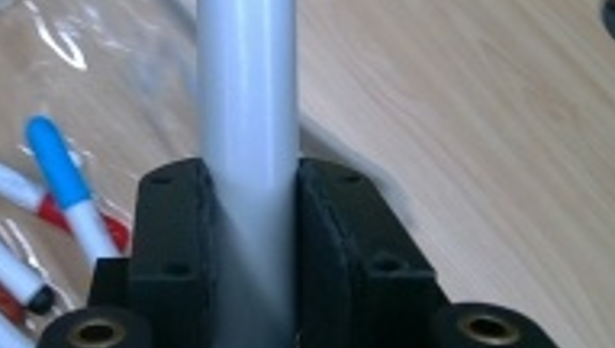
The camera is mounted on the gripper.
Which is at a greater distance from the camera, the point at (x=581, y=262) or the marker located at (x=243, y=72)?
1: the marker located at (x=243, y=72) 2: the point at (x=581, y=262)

2

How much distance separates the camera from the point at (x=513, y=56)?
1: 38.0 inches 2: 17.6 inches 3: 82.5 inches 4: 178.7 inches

2

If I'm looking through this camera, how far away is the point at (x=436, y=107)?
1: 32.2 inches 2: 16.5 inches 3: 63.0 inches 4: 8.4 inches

2

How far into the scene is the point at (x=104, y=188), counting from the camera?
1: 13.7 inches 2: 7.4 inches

1

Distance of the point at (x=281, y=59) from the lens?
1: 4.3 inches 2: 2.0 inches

1

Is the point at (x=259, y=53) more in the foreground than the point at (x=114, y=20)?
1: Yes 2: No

1

